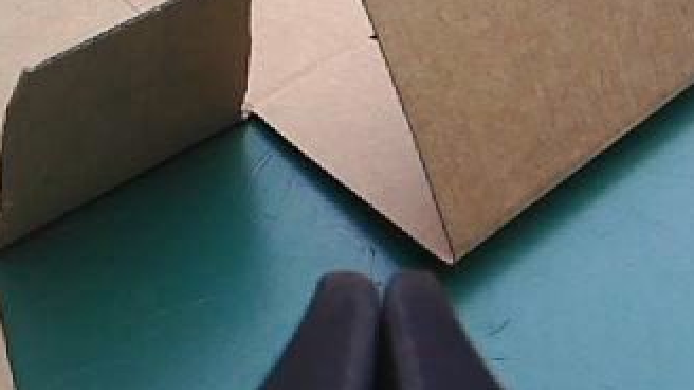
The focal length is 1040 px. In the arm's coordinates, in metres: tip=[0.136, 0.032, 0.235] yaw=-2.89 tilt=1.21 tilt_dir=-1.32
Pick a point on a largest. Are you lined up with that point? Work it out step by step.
Largest: pixel (580, 18)
Where the gripper would land if lowered vertically: below the picture
Offset right in the picture ≈ 0.068 m
Offset up in the picture ≈ 0.195 m
Picture right, in the arm's axes = (cos(yaw), sin(yaw)) = (cos(-2.89), sin(-2.89)) = (-0.969, -0.249)
Picture up, in the arm's axes = (-sin(yaw), cos(yaw)) = (0.249, -0.969)
Move = offset right * picture right + offset up * picture up = 0.068 * (-0.969, -0.249) + 0.195 * (0.249, -0.969) = (-0.017, -0.206) m
New position = tip + move = (0.136, 0.032) + (-0.017, -0.206) = (0.119, -0.174) m
Length of the move = sqrt((-0.017)^2 + (-0.206)^2) = 0.207 m
Lined up (within 0.02 m)? 0.207 >= 0.02, so no
